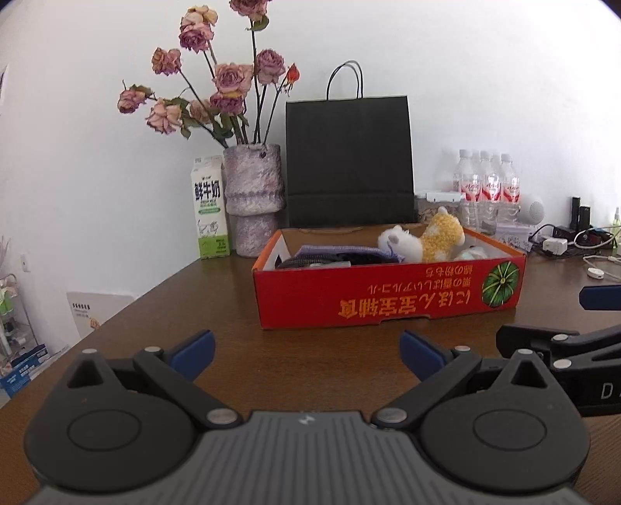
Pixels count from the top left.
The spot at pixel [317, 73] is at a depth of 0.595 m.
The spot at pixel [145, 373] and the spot at pixel [485, 66] are 0.872 m apart.
The straight-line distance between the spot at pixel [245, 199] and the spot at pixel [117, 77] is 0.675 m.
Comparing how far the spot at pixel [145, 373] and the spot at pixel [117, 77] are from the camera, the farther is the spot at pixel [117, 77].
The scene depth at the spot at pixel [272, 208] is 0.591 m.
Measured point to point, the spot at pixel [272, 208] and the spot at pixel [228, 107] are 0.225 m apart.
The distance between the camera and the spot at pixel [485, 66] comes out to 0.523 m.
